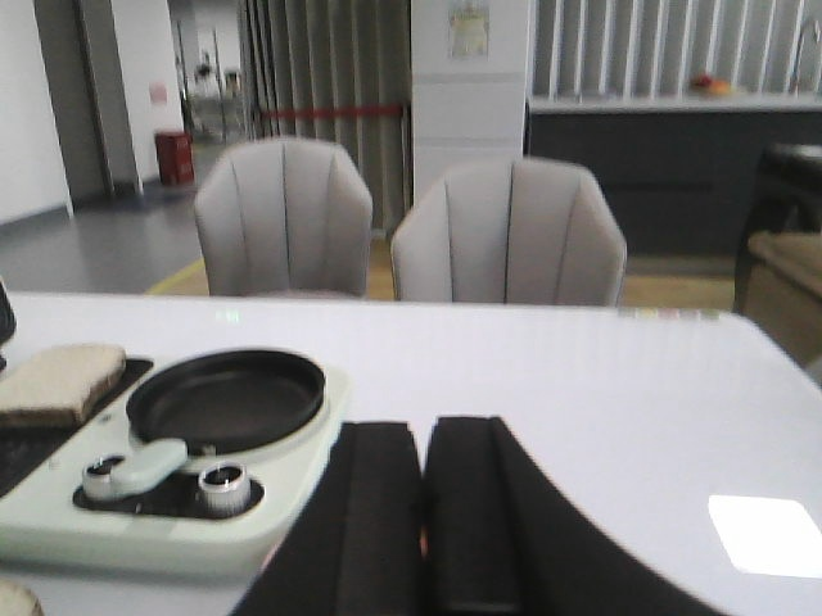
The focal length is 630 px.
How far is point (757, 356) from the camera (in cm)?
77.8
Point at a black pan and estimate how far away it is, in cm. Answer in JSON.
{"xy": [233, 401], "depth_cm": 57.8}
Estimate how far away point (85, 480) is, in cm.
43.6
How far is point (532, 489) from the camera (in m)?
0.088
